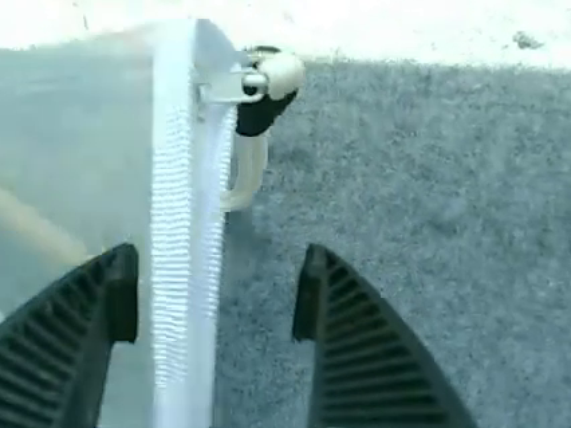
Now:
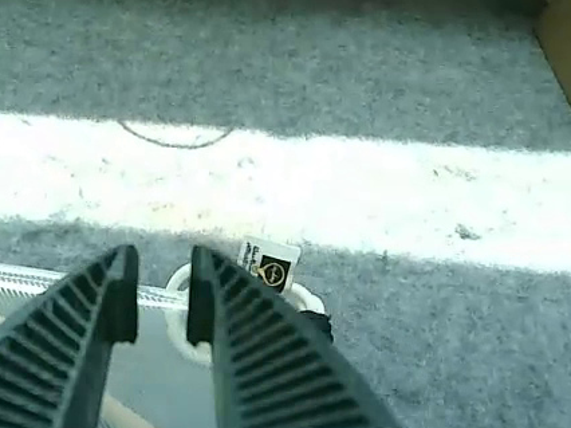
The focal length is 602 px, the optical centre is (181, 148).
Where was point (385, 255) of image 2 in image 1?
[429, 74]
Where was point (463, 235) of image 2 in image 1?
[522, 44]
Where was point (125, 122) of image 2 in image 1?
out of view
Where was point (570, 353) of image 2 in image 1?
out of view
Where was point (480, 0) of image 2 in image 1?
out of view
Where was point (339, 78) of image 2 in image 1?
out of view
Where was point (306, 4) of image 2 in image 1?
out of view
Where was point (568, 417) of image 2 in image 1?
out of view
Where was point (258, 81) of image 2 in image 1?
out of view
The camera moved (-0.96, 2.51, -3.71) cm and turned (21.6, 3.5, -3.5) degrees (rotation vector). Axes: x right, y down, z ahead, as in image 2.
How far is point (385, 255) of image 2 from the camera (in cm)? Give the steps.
Same point in image 1: (429, 74)
Lens distortion: small
With the camera's turn undone = (429, 74) rotated by (-21.6, -3.5, 3.5) degrees = (390, 318)
Disparity in y = 318 − 255 = 63 px
Pixels from centre = 318 − 148 = 170 px
Depth = (focal length × move down − pixels from centre × move ahead) ÷ disparity = (602 × 2.51 − 170 × (-3.71)) ÷ 63 = (1511.02 − (-630.7)) ÷ 63 = 2141.72 ÷ 63 = 34.0 cm
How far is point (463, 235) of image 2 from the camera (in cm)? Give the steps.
Same point in image 1: (522, 44)
Lens distortion: small
With the camera's turn undone = (522, 44) rotated by (-21.6, -3.5, 3.5) degrees = (477, 293)
Disparity in y = 293 − 235 = 58 px
Pixels from centre = 293 − 148 = 145 px
Depth = (focal length × move down − pixels from centre × move ahead) ÷ disparity = (602 × 2.51 − 145 × (-3.71)) ÷ 58 = (1511.02 − (-537.95)) ÷ 58 = 2048.97 ÷ 58 = 35.3 cm
